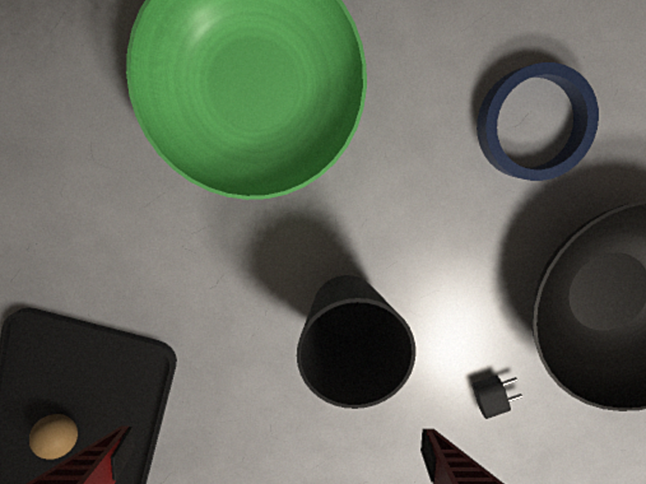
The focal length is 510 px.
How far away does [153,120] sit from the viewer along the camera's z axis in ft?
1.34

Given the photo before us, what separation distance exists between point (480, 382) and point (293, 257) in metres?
0.22

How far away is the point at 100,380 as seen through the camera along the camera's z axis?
48.4 cm

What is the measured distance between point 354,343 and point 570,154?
24.8 cm

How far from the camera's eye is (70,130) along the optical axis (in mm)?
438

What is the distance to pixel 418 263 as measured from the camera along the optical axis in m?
0.47

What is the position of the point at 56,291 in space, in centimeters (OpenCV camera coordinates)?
(-24.2, 4.5, 46.7)

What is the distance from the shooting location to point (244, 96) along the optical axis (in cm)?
43.2

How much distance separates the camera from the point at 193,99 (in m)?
0.43

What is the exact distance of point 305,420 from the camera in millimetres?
502

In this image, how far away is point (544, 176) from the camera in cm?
43.3

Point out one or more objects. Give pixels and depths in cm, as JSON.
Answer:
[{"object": "cup", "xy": [354, 345], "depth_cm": 46.3}, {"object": "bowl", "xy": [246, 75], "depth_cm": 42.9}, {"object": "ball", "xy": [52, 436], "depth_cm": 45.6}, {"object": "tray", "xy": [80, 390], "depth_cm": 48.6}, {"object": "plug", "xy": [493, 396], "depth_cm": 47.7}]

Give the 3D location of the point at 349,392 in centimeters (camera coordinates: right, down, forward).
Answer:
(2.1, 11.9, 39.7)

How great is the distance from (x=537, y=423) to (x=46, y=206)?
1.677 ft
